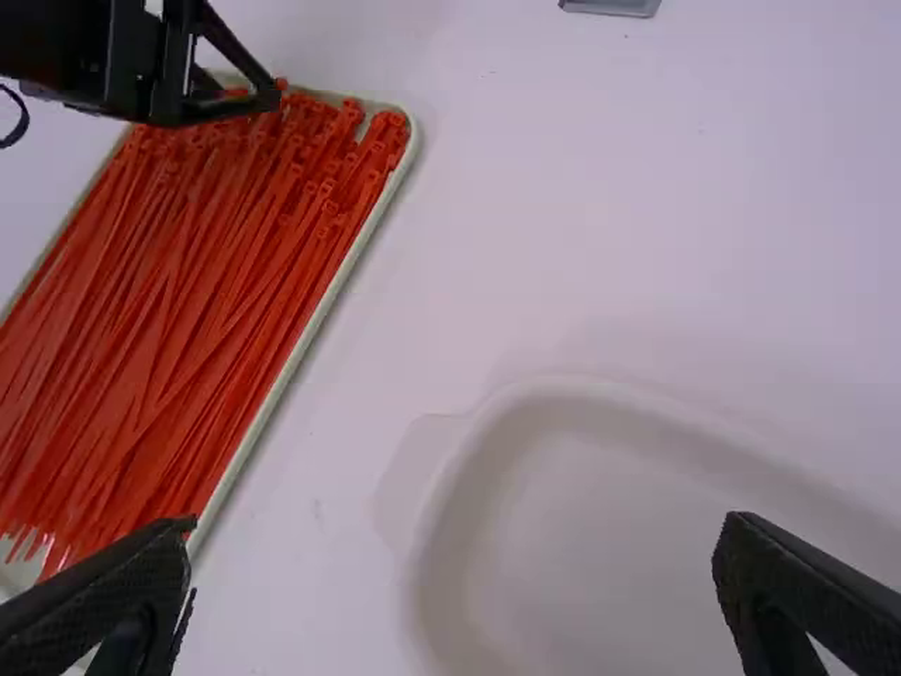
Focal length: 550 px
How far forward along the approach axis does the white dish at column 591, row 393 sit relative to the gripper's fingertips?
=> Approximately 13.0 centimetres.
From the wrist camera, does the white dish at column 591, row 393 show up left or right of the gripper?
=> Right, no doubt.
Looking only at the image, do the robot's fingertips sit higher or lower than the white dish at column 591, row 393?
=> In the image, the robot's fingertips appear lower than the white dish at column 591, row 393.
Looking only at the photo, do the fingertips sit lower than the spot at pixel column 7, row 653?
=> No.
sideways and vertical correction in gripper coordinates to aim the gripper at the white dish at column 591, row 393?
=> Move the gripper 5.7 centimetres right and 4.7 centimetres down.
